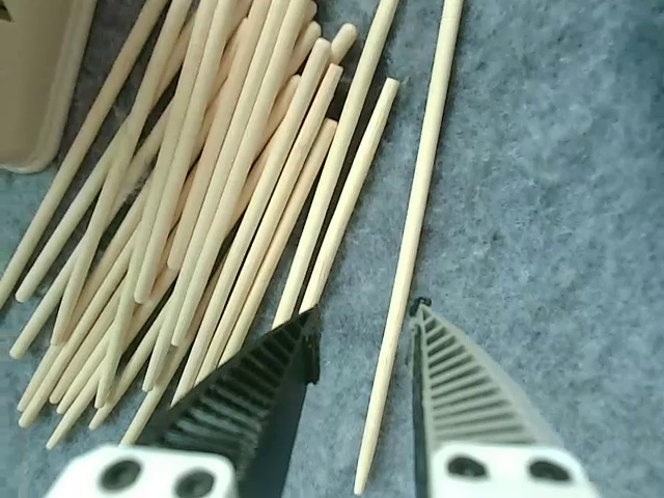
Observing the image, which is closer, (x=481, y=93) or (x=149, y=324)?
(x=481, y=93)

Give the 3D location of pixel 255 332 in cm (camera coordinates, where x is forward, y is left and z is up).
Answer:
(18.1, 2.9, -3.3)

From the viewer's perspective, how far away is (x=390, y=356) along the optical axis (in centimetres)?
16.8

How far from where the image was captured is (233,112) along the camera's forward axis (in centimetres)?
16.0

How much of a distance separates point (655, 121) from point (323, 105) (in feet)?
0.327

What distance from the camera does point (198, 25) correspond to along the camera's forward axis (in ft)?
0.521

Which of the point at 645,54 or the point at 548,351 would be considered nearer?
the point at 645,54

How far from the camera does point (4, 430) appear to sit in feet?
0.733

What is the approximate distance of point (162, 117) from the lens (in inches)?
6.71

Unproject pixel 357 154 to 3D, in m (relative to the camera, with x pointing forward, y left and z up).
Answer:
(0.156, -0.009, 0.031)

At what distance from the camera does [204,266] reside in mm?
172

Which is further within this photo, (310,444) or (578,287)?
(310,444)

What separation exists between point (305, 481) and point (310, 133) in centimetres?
13.7

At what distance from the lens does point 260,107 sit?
0.516 feet

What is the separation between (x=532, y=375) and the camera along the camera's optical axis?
0.160m

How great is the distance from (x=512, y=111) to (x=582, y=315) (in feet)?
0.229

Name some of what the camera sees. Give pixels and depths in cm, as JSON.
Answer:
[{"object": "single chopstick", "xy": [410, 239], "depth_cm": 15.8}]
